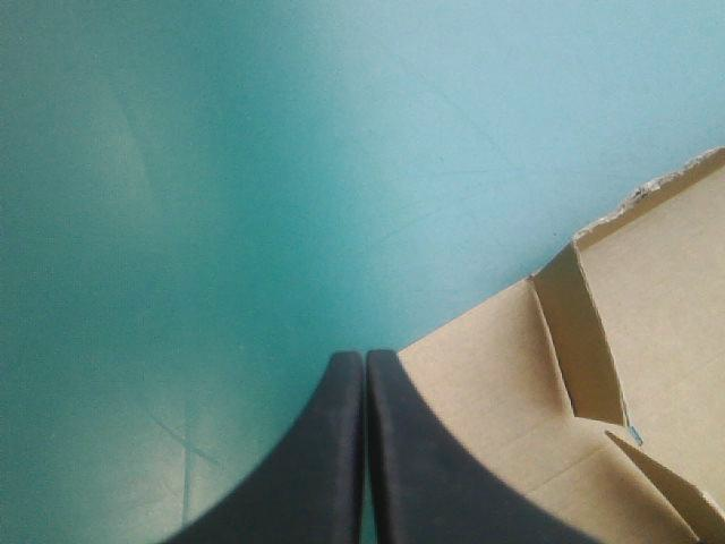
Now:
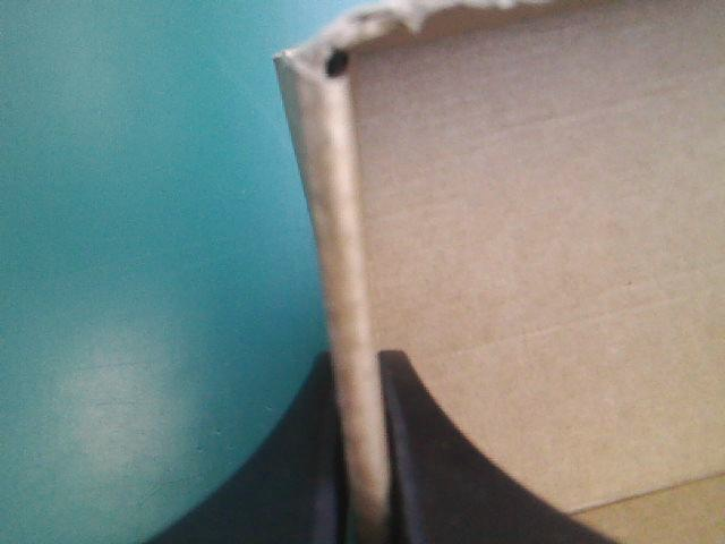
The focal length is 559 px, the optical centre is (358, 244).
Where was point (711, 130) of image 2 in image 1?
out of view
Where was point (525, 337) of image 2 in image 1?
out of view
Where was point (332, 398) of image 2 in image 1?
on the gripper
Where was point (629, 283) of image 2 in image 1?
out of view
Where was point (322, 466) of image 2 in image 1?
on the gripper
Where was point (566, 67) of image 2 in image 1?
out of view
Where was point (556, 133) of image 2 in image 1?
out of view
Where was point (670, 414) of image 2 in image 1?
out of view
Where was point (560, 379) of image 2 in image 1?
out of view
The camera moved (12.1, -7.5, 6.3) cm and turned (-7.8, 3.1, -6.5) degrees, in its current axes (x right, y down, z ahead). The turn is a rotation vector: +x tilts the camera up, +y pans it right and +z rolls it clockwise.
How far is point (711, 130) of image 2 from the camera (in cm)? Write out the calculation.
Match in image 1: out of view, so can't triangulate
Depth by eye ≈ 19.4 cm
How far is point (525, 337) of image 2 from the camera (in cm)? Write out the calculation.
Match in image 1: out of view, so can't triangulate
Depth by eye ≈ 20.0 cm
